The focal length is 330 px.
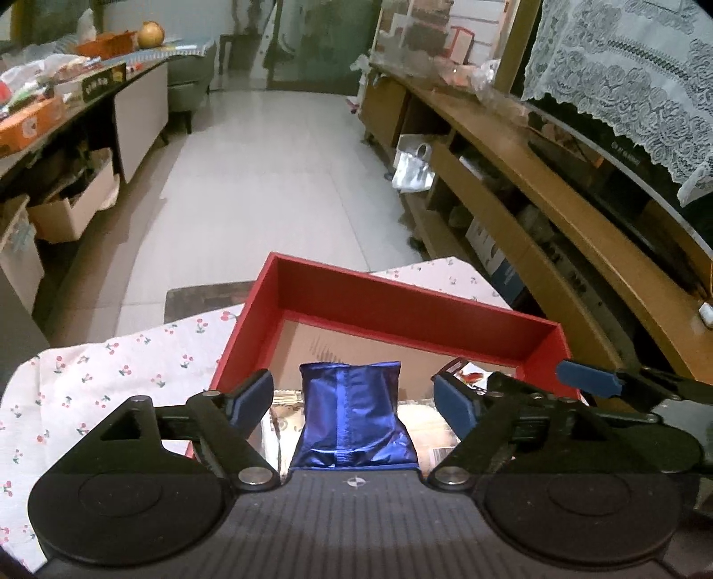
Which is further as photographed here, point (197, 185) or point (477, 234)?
point (197, 185)

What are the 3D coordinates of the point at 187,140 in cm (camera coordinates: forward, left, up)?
(120.2, 73.6, 70.4)

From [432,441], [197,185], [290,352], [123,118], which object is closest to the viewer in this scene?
[432,441]

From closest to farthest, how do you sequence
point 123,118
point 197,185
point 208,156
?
point 123,118, point 197,185, point 208,156

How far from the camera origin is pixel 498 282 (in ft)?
2.082

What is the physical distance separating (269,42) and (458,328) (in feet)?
8.621

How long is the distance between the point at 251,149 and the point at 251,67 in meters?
1.816

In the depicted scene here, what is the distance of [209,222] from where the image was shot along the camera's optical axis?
33.14 inches

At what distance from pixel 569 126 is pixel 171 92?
1.395 metres

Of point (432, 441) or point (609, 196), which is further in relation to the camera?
point (609, 196)

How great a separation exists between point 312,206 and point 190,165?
53.5 cm

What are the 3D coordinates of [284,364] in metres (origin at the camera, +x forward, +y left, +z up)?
(0.278, 0.060, -0.054)

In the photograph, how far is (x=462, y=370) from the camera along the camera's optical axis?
0.287 meters

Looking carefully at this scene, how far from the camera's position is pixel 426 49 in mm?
1056

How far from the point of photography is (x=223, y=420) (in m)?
0.082

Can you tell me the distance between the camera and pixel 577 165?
1.869 ft

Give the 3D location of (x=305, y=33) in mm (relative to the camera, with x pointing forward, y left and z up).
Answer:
(1802, 362, 1918)

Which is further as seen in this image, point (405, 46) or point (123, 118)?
point (405, 46)

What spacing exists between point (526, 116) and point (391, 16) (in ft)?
3.507

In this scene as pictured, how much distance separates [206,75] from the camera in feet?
3.788

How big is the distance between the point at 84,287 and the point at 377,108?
118.8 centimetres

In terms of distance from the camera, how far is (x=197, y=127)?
132.0cm

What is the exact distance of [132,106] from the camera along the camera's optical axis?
0.665 meters
